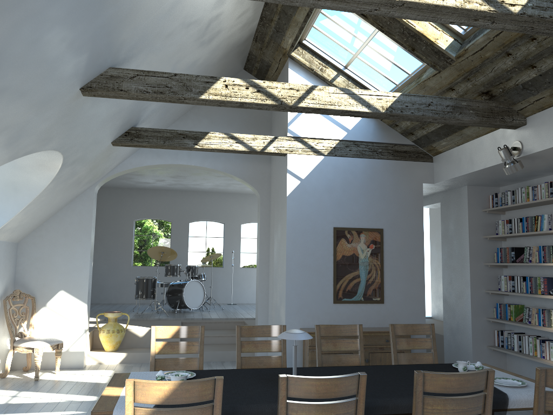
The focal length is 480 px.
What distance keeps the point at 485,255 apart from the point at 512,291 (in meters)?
0.68

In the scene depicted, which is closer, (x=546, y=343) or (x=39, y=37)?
(x=39, y=37)

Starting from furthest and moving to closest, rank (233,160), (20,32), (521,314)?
(233,160) > (521,314) > (20,32)

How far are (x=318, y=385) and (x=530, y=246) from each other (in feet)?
17.4

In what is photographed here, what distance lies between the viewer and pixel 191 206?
41.7ft

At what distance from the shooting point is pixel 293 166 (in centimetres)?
666

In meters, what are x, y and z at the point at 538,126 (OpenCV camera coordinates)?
(2.73, -0.85, 5.00)

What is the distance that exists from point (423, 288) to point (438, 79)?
2974mm

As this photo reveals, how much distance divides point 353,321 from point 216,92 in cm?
372

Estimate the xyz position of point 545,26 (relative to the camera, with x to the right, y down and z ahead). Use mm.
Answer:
(1714, -1156, 3055)

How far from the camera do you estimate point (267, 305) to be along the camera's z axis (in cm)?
765

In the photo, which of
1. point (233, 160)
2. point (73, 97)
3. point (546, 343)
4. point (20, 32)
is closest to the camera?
point (20, 32)

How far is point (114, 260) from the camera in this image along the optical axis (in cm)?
1218

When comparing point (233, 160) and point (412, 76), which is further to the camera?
point (233, 160)

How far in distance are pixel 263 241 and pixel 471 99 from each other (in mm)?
3900

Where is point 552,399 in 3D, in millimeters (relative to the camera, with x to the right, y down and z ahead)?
(1561, 1085, 2706)

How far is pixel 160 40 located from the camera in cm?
469

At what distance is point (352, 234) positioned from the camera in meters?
6.72

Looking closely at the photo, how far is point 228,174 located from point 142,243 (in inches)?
218

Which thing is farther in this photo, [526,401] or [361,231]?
[361,231]

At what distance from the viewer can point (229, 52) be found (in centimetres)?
667

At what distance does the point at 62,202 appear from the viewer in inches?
275

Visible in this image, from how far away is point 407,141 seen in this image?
7.04 metres
